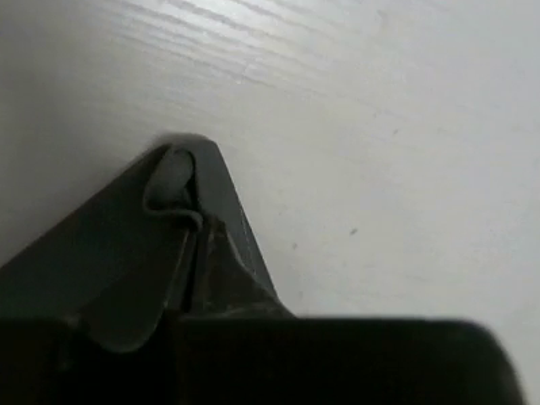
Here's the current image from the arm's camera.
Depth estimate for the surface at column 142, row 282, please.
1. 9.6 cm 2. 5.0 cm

1.

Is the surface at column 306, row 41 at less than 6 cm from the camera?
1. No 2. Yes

1.

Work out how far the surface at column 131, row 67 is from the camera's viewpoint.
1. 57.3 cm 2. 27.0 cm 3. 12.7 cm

3.

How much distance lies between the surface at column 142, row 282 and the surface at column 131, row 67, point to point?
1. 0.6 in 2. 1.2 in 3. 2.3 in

3.

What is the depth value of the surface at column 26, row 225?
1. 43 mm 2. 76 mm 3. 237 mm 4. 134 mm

4.

